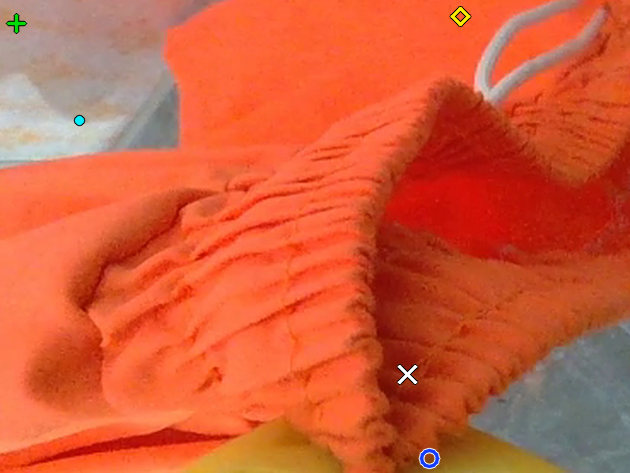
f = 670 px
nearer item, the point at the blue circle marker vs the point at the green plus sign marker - The point at the blue circle marker.
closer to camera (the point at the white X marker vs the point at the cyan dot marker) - The point at the white X marker.
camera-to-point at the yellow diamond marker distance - 312 millimeters.
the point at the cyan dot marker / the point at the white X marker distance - 740 millimeters.
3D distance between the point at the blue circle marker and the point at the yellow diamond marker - 276 millimeters.
